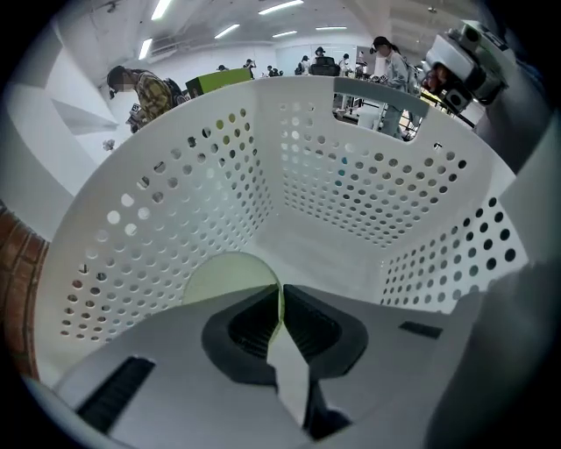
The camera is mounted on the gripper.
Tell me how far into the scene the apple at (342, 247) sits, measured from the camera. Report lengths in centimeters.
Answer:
Apple not visible
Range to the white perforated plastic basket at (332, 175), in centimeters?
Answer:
About 13.6 cm
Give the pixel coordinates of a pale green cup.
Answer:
(226, 277)
